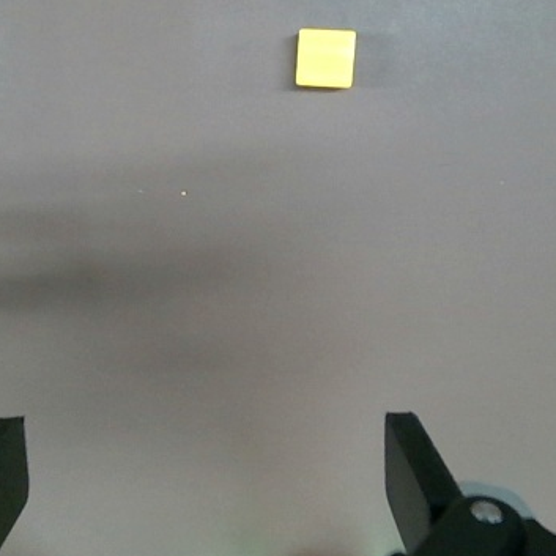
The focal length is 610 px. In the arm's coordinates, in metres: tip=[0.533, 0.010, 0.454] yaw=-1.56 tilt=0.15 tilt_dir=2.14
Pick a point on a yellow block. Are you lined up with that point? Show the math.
Yellow block: at (325, 63)
Spot straight below the gripper: (288, 174)
Gap right in the image ≈ 0.035 m
Gap up in the image ≈ 0.107 m
Image right, in the arm's axes = (cos(yaw), sin(yaw)) = (cos(-1.56), sin(-1.56)) = (0.011, -1.000)
Image up, in the arm's axes = (-sin(yaw), cos(yaw)) = (1.000, 0.011)
Move = gap right × image right + gap up × image up = 0.035 × (0.011, -1.000) + 0.107 × (1.000, 0.011) = (0.107, -0.034) m
Target = tip + move = (0.533, 0.010) + (0.107, -0.034) = (0.640, -0.024) m
Distance to move = √(0.107² + (-0.034)²) = 0.112 m
Lined up (within 0.02 m)? 0.112 ≥ 0.02, so no
